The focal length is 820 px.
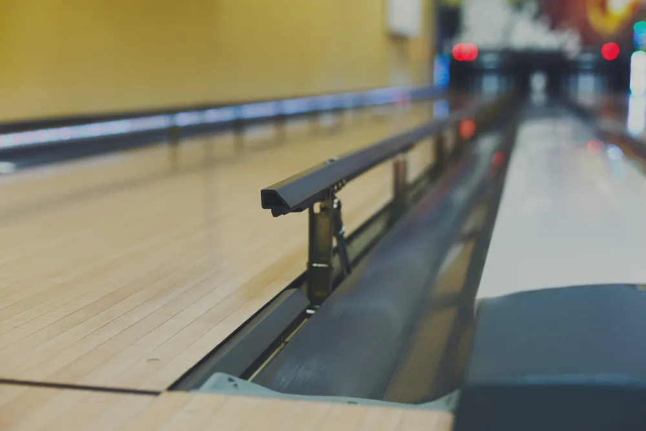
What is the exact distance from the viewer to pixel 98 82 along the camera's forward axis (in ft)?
26.0

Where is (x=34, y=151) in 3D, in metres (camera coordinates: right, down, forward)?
(-2.27, -0.50, 6.42)

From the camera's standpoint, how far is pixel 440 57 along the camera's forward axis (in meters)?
24.2

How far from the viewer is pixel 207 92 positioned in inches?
368

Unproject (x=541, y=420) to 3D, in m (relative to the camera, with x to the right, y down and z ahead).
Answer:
(0.40, 0.38, 1.50)

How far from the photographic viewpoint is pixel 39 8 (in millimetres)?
7758

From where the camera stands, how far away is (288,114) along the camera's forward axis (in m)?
9.66

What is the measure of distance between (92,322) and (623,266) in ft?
5.15

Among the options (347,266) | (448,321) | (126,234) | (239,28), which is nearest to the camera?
(448,321)

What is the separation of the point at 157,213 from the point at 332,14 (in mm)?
10428

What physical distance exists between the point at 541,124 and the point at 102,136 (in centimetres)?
652

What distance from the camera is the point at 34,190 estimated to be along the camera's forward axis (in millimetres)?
5207

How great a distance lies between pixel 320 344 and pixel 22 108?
6070 mm

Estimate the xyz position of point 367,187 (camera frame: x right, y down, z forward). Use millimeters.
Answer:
(308, -195, 5602)

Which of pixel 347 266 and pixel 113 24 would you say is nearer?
pixel 347 266

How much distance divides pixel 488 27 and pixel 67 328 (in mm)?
19631

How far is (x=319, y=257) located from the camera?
2895mm

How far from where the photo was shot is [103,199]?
4855mm

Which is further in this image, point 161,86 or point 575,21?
point 575,21

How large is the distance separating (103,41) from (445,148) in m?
3.50

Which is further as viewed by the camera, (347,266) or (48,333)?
(347,266)

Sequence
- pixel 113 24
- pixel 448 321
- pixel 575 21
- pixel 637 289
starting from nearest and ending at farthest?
1. pixel 637 289
2. pixel 448 321
3. pixel 113 24
4. pixel 575 21

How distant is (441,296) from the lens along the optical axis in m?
3.05
